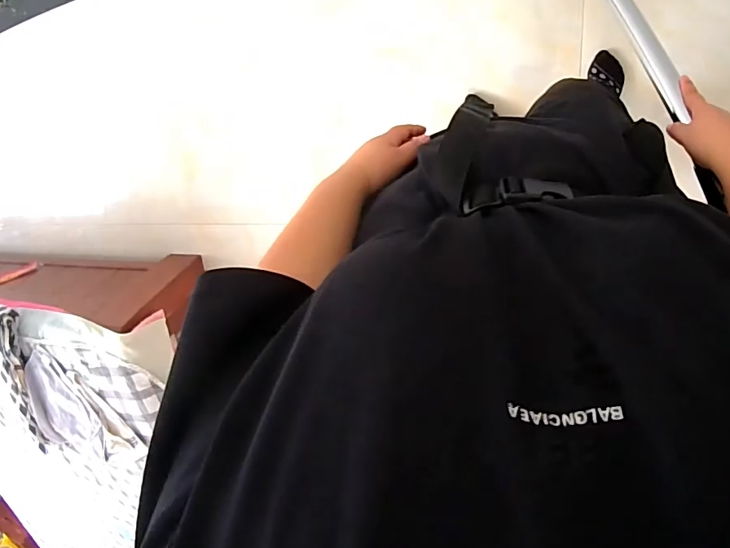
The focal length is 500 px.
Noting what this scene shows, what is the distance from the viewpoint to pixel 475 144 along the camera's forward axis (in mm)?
398

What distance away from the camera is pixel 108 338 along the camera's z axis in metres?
1.191

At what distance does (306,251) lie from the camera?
17.65 inches

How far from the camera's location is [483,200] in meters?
0.367

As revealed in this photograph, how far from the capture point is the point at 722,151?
395 millimetres

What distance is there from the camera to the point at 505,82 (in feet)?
3.756

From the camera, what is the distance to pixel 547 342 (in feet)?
0.688

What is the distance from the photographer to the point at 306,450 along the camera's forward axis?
0.212 metres

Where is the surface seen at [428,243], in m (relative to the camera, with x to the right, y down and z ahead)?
(0.036, -0.017, 0.281)

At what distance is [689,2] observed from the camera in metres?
0.889
